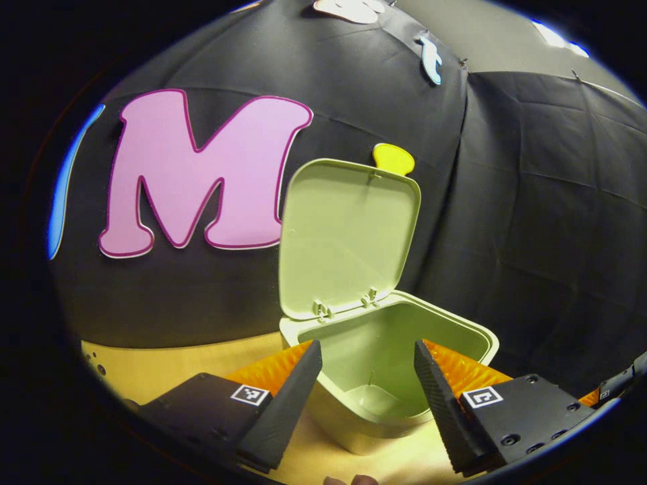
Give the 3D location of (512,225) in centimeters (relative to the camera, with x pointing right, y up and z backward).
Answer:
(62.5, 6.9, -51.6)

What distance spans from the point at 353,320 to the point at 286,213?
0.18 metres

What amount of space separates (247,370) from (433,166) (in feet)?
2.45

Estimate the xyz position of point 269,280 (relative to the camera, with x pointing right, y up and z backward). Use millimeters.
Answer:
(-110, -84, -417)

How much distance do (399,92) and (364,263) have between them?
0.54 metres

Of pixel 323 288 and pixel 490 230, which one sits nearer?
pixel 323 288

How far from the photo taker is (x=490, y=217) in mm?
576

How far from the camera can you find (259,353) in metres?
0.44

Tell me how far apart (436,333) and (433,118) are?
706mm

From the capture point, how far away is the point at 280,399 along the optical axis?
0.07m

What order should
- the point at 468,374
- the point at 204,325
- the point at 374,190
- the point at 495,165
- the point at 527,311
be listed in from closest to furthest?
the point at 468,374 → the point at 374,190 → the point at 204,325 → the point at 527,311 → the point at 495,165

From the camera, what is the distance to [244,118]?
27.5cm

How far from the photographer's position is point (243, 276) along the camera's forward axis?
382mm

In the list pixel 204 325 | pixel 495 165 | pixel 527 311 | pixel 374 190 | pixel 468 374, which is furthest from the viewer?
pixel 495 165

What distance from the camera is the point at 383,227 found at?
25.2cm

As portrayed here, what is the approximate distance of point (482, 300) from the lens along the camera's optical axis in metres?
0.58

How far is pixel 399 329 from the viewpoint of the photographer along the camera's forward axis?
304 millimetres

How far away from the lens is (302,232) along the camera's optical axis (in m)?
0.20

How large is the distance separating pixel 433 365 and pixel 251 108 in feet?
1.36

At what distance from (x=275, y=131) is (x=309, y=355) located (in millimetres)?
356

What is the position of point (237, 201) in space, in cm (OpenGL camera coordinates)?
(-14.2, 7.5, -32.7)

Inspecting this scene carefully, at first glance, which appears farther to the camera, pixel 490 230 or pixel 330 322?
pixel 490 230
